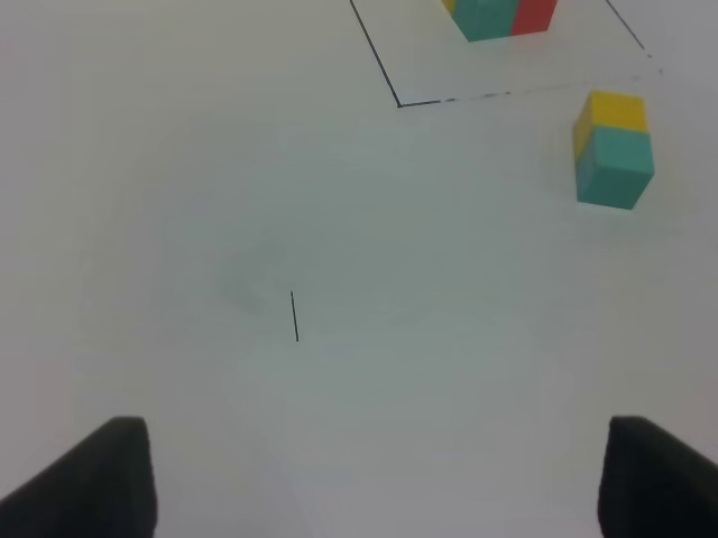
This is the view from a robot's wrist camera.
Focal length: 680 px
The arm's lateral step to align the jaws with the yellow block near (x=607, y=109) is 0.17m right.
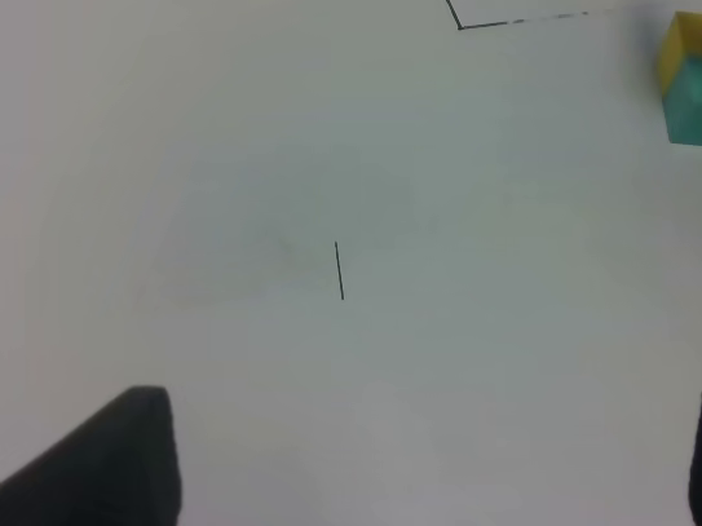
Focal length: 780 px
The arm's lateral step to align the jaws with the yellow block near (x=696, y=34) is 0.17m right.
